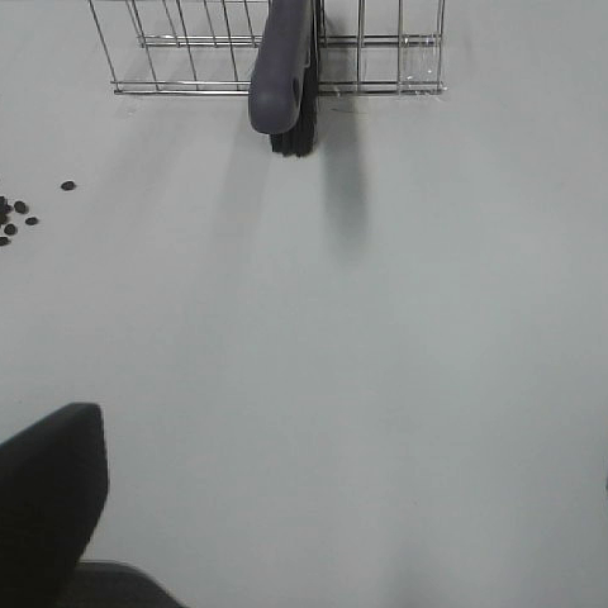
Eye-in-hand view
<question>Am I, at my fingertips, closer than 60 centimetres to the brush handle?</question>
<answer>yes</answer>
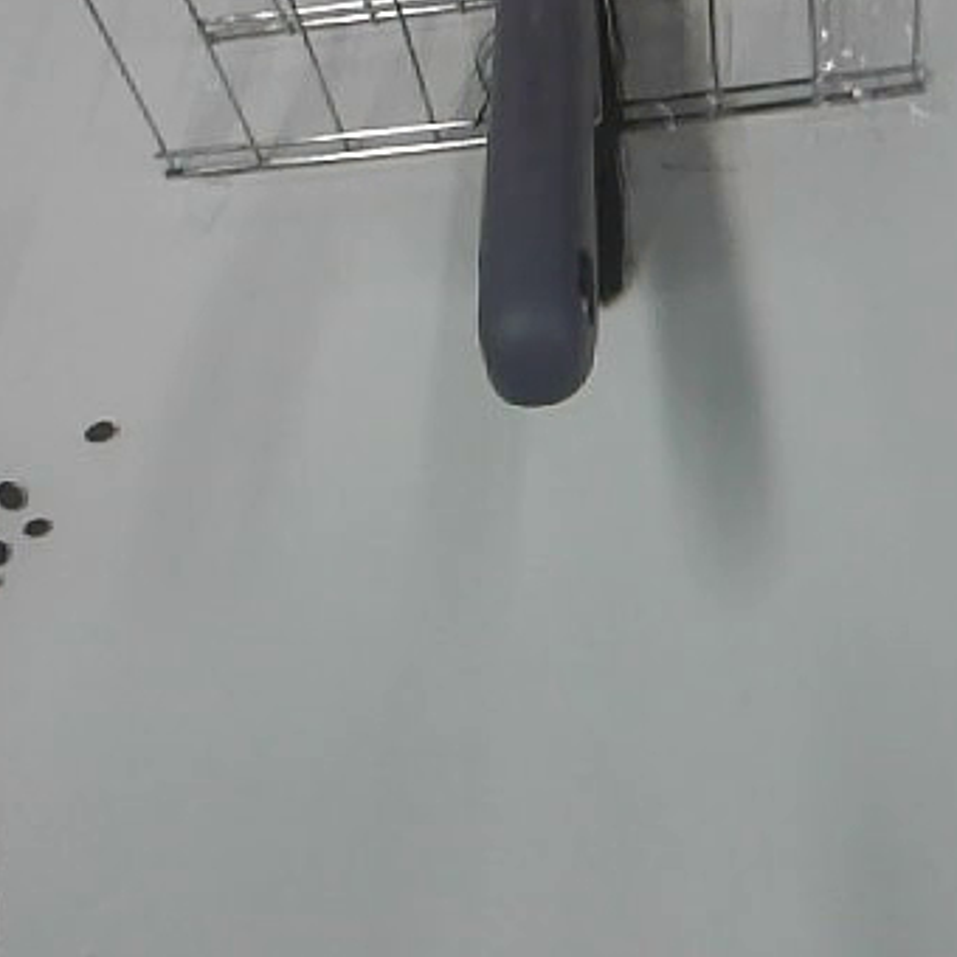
<question>Am I, at my fingertips, closer than 50 centimetres to the brush handle?</question>
<answer>yes</answer>
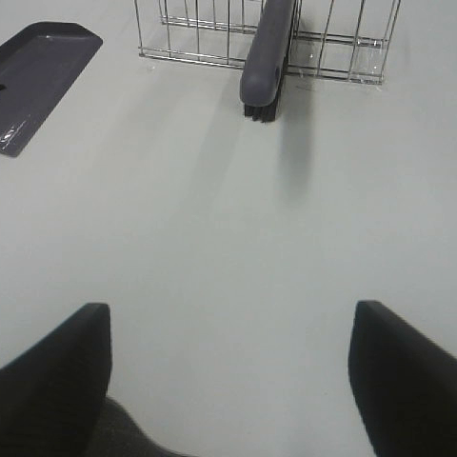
<question>Am I, at my fingertips, closer than 10 centimetres to the brush handle?</question>
<answer>no</answer>
